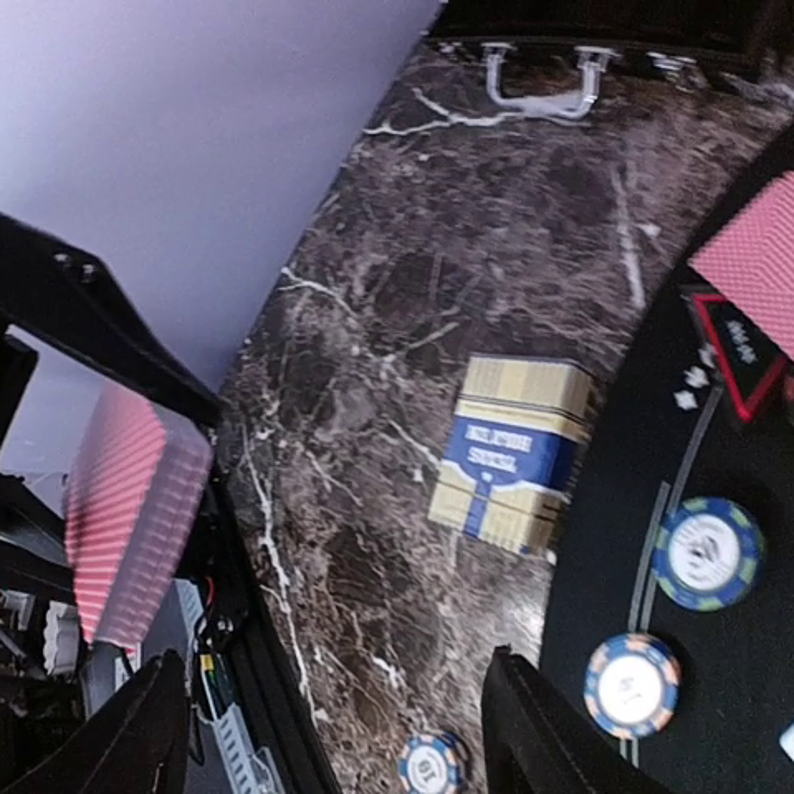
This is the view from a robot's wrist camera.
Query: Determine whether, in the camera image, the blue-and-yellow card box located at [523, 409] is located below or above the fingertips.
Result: Above
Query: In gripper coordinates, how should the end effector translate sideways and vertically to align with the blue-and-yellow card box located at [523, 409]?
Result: Right: 8.8 centimeters / down: 2.8 centimeters
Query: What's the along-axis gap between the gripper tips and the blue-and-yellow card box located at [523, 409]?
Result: ~16.7 centimeters
